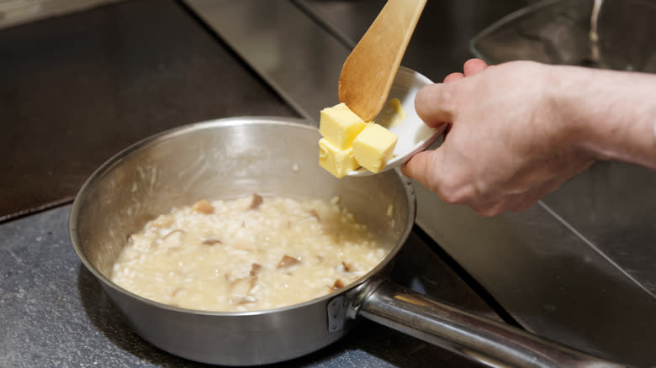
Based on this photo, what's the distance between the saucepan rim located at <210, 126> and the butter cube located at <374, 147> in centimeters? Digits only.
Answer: 20.4
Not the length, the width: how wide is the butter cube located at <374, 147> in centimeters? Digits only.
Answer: 2.4
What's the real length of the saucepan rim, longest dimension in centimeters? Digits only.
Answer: 24.4
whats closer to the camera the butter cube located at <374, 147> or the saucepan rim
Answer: butter cube
